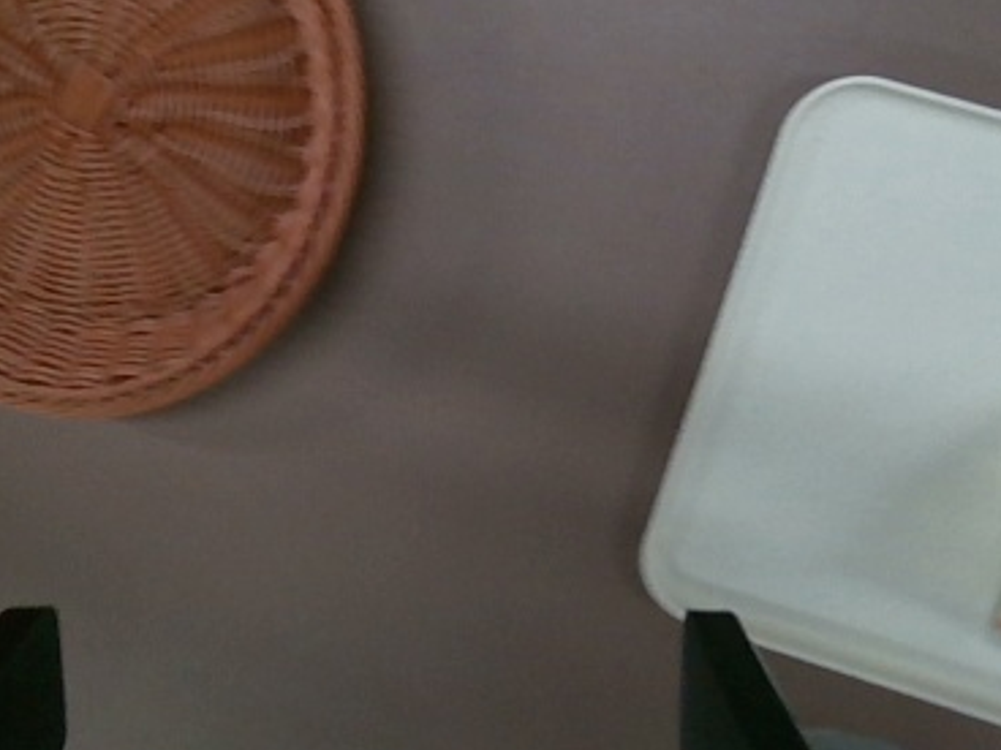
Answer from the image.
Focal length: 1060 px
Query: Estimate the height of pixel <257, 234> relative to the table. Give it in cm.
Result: 1.7
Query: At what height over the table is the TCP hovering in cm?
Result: 34.4
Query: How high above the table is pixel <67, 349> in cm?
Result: 2.9
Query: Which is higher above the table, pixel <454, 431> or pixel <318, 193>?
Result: pixel <318, 193>
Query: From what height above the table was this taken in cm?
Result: 49.4
